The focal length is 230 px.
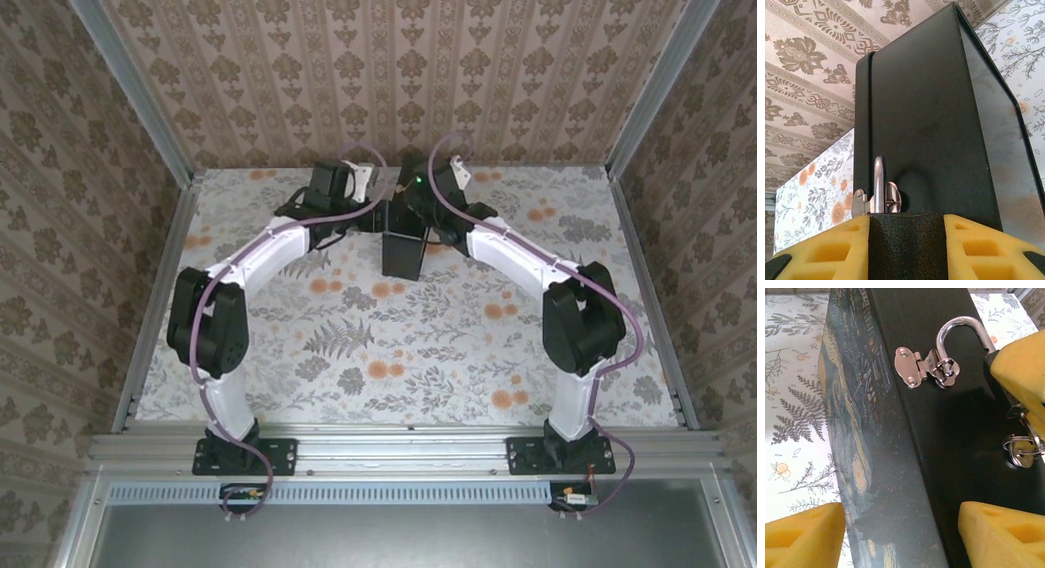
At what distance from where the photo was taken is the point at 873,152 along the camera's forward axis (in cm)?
14.0

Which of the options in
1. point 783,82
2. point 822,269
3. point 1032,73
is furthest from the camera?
point 783,82

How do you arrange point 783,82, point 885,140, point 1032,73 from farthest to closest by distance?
point 783,82 → point 1032,73 → point 885,140

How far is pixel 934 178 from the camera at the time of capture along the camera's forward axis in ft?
0.348

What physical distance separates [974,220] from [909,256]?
0.032m

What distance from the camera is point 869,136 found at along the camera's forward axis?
14.6 cm

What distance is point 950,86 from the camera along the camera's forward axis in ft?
0.388

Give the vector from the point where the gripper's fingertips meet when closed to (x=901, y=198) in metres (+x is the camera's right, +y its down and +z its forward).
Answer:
(-0.002, -0.006, 0.022)

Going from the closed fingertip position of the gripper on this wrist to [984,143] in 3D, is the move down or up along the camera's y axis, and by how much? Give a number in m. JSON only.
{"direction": "up", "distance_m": 0.034}

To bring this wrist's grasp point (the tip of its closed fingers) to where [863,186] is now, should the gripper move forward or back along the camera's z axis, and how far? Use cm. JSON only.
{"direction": "forward", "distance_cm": 3.9}

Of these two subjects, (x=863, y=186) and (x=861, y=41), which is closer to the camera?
(x=863, y=186)

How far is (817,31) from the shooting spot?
310 millimetres

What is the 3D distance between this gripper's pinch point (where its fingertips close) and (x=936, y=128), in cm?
4.9

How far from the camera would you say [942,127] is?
0.371 ft

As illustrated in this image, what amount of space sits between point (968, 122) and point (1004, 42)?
9.92 inches

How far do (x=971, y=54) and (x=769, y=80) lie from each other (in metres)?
0.340

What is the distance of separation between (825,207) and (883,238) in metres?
0.437

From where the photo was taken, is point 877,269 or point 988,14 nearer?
point 877,269

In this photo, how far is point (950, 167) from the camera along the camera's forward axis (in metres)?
0.103

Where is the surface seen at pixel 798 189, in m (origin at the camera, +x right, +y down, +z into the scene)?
(-0.264, 0.122, 0.561)

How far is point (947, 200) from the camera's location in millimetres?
99

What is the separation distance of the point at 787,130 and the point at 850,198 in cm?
19.6

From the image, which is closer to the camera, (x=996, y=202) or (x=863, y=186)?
(x=996, y=202)

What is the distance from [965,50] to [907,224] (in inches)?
3.80

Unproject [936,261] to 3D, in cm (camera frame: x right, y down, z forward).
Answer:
(1.0, 3.9, 7.2)

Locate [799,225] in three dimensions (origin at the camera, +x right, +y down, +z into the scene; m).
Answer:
(-0.241, 0.196, 0.516)

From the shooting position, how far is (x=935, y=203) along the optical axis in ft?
0.335
